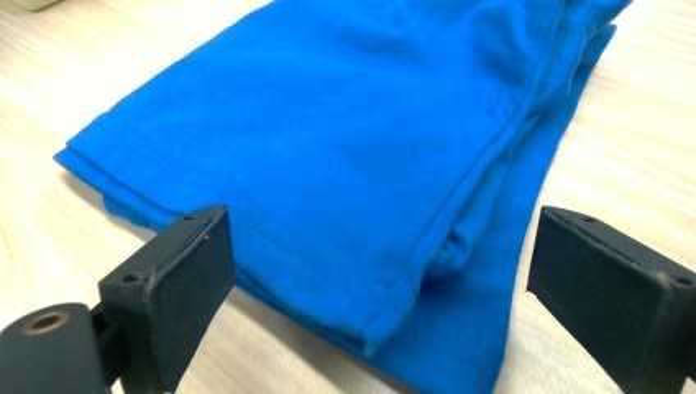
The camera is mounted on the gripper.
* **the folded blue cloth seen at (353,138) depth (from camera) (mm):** 136
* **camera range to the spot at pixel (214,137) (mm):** 139
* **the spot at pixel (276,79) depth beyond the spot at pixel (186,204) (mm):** 38
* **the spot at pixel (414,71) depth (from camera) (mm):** 159
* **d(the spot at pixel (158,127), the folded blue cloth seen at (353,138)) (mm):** 78
